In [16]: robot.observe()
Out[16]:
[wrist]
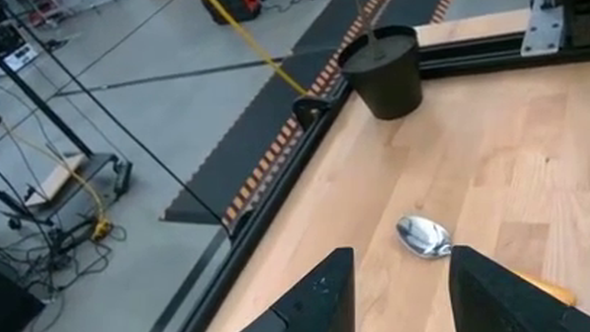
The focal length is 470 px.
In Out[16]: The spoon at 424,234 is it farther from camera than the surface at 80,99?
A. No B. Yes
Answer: A
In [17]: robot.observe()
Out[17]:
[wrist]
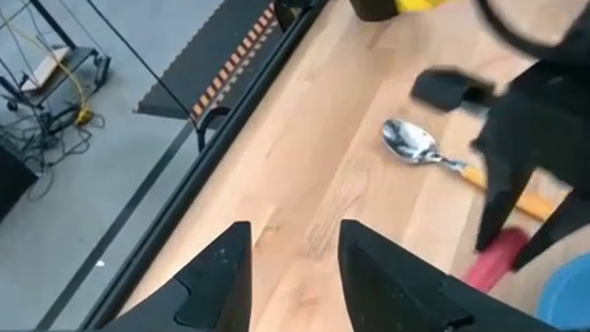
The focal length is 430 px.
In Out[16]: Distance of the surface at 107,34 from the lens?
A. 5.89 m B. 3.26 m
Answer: A
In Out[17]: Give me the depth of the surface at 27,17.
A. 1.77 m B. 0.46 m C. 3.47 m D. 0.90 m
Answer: C
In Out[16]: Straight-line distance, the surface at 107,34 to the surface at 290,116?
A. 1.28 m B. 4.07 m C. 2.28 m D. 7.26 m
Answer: B
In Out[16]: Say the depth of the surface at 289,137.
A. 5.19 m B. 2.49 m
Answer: B
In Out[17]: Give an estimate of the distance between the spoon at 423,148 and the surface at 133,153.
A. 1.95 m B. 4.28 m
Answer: A
